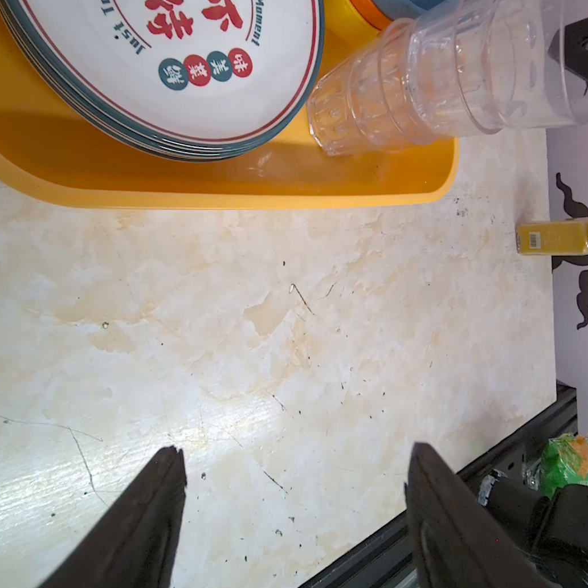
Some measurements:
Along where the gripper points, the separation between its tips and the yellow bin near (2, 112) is 0.156m.
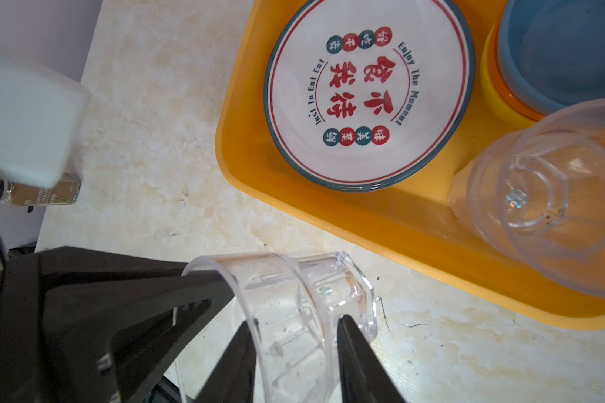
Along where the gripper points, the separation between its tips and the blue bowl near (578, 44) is 0.133m.
